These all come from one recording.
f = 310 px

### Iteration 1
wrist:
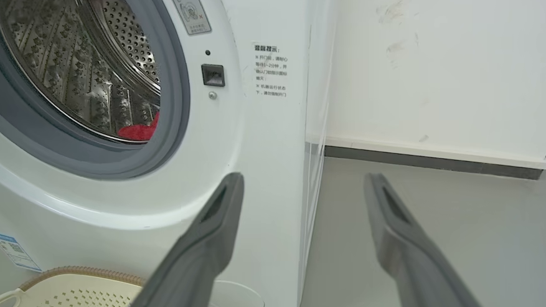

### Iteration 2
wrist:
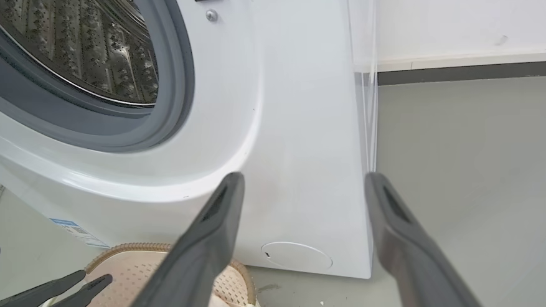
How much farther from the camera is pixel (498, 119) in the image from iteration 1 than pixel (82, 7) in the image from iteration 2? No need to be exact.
0.18 m
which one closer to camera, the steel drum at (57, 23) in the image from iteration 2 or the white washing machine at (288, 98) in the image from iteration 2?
The white washing machine
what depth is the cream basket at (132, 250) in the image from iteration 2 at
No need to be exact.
About 0.50 m
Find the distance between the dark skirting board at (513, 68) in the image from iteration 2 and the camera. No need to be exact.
About 0.73 m
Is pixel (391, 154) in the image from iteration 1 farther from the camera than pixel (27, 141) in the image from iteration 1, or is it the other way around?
Pixel (391, 154) in the image from iteration 1
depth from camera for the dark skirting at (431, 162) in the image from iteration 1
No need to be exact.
About 0.94 m
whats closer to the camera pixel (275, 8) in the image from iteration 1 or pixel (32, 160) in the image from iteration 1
Pixel (275, 8) in the image from iteration 1
